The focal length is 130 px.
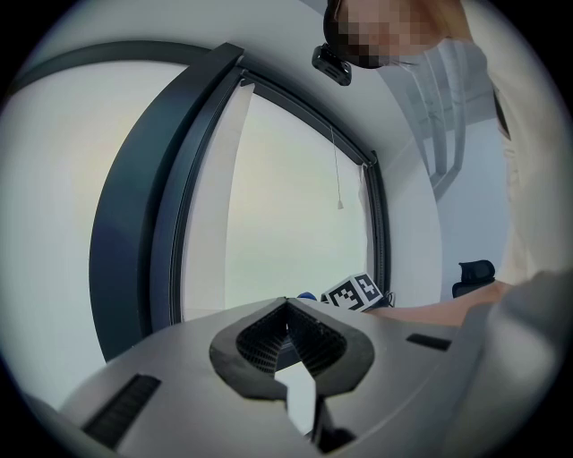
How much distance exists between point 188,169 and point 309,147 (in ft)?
1.477

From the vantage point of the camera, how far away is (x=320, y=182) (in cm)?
48.2

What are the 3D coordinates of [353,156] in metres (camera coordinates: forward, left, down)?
(0.637, -0.365, -0.399)

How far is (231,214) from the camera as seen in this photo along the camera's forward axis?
0.295m

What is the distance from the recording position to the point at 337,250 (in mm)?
496

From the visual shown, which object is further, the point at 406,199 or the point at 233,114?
the point at 406,199

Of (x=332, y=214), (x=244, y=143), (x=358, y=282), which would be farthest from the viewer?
(x=332, y=214)

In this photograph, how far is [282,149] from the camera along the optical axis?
40.2cm

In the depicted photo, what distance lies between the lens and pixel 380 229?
619 millimetres

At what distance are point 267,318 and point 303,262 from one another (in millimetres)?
334

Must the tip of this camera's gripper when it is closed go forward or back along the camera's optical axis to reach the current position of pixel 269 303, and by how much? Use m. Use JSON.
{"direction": "back", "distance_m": 0.021}

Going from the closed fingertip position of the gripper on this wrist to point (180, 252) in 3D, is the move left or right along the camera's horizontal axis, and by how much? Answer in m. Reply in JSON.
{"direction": "left", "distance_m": 0.183}

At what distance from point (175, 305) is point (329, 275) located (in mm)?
446

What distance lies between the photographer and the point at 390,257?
592 mm

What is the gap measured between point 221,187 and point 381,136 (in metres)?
0.868

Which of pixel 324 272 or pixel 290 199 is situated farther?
pixel 324 272

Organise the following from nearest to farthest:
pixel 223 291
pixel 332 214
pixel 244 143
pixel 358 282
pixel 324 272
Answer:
1. pixel 358 282
2. pixel 223 291
3. pixel 244 143
4. pixel 324 272
5. pixel 332 214

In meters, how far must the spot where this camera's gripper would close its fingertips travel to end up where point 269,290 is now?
0.244

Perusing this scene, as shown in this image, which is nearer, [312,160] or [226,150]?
[226,150]

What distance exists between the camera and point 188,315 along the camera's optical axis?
0.695 feet

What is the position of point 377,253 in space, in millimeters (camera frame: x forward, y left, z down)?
(611, -469, 120)

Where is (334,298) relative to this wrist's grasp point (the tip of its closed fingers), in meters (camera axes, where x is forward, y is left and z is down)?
(0.116, -0.081, 0.073)

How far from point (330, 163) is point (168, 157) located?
0.572 metres

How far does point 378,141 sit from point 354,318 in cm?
94.9

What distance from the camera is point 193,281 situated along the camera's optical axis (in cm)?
23.2

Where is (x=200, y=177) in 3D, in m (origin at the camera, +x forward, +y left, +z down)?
(0.261, 0.189, -0.118)

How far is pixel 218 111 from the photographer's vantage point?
22.8 cm
